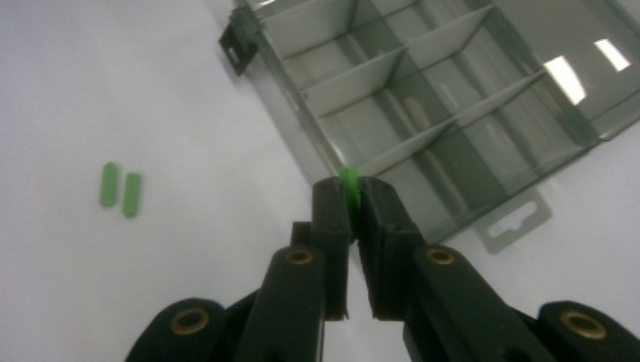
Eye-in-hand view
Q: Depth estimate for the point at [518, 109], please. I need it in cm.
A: 21.5 cm
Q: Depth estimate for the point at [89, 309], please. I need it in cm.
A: 17.2 cm
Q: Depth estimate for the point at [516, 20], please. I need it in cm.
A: 23.5 cm
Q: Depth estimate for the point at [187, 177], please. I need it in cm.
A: 19.3 cm
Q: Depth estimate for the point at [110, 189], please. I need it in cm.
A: 18.6 cm
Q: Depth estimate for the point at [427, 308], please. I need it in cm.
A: 6.0 cm
